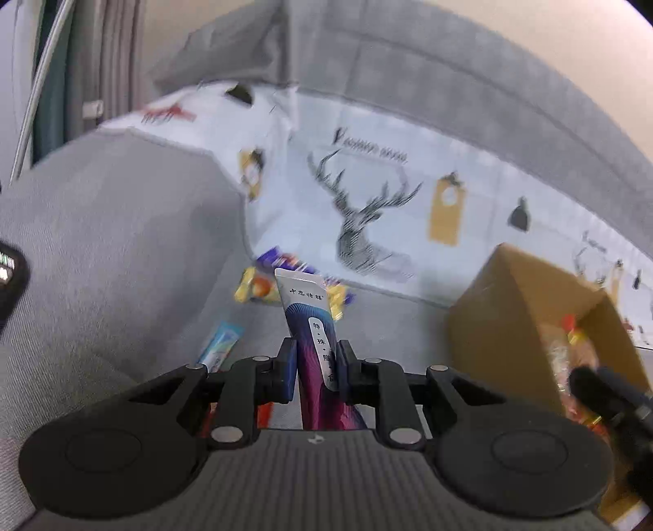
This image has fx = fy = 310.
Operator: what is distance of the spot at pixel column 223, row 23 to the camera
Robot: 40.6 centimeters from the camera.
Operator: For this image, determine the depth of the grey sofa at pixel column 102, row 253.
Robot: 14.4 centimeters from the camera.
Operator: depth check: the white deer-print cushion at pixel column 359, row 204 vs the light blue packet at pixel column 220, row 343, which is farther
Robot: Farther: the white deer-print cushion
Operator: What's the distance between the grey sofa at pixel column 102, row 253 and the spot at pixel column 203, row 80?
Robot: It comes to 47.3 centimeters.
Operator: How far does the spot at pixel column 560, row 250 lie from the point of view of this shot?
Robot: The camera is 52.7 centimeters from the spot at pixel column 560, row 250.
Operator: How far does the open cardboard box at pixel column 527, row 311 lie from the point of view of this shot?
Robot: I'd estimate 25.0 centimeters.
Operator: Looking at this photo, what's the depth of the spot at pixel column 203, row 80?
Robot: Around 45.2 centimeters.
